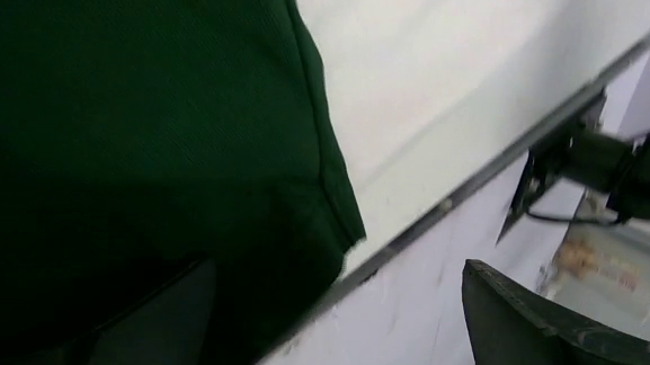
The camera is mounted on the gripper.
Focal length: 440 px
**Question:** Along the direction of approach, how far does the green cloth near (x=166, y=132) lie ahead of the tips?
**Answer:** Around 11 mm forward.

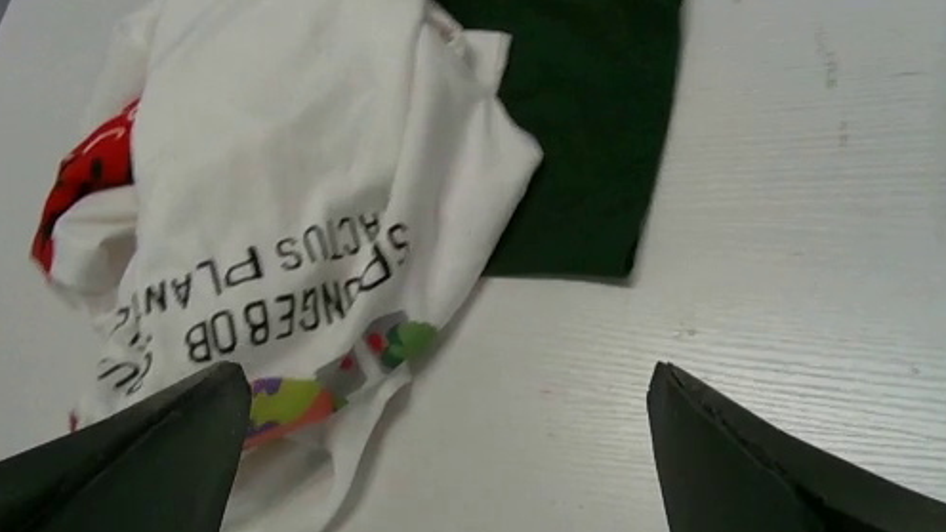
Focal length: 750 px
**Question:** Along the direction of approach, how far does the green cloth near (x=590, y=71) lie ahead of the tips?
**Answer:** Around 277 mm forward.

